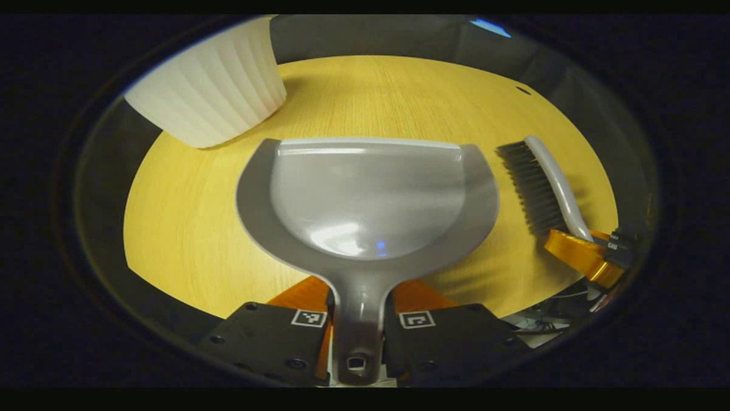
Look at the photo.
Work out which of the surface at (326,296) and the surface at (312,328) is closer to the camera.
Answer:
surface at (312,328)
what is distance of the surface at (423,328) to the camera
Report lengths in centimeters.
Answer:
6.1
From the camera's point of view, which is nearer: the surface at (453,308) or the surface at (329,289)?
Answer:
surface at (453,308)
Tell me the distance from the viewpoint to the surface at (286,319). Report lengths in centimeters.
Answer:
6.6
